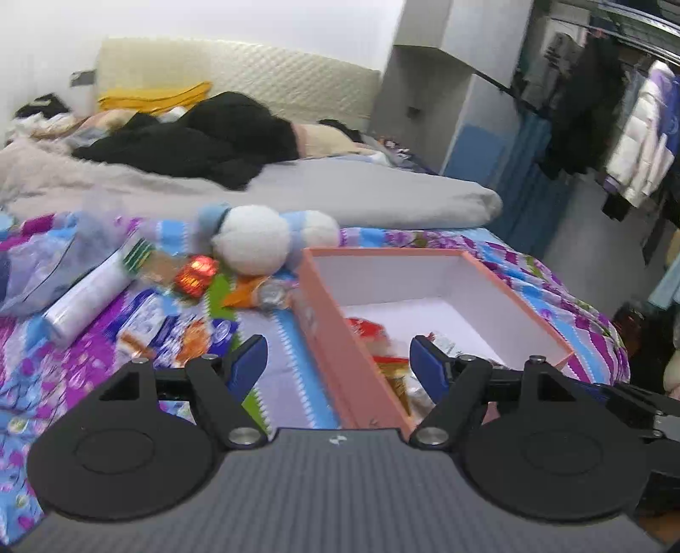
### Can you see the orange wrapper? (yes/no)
yes

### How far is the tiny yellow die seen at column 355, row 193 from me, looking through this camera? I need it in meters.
not in the image

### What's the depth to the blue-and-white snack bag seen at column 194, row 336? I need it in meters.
0.392 m

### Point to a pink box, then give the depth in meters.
column 340, row 340, 0.357 m

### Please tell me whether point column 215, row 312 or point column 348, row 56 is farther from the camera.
point column 348, row 56

